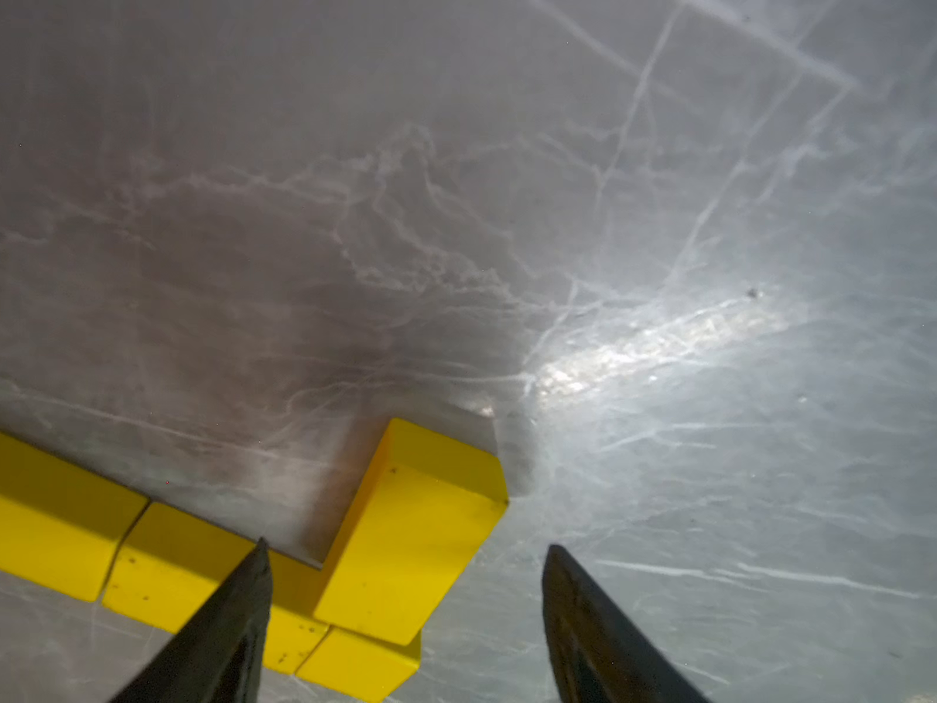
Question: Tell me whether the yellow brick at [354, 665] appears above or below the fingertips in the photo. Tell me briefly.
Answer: The yellow brick at [354, 665] appears below the fingertips in the photo.

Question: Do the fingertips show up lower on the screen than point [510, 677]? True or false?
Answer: False.

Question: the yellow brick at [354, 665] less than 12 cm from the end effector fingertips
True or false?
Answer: true

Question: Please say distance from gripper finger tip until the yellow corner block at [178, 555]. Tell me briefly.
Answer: The separation between the fingertips and the yellow corner block at [178, 555] measures 6.3 cm.

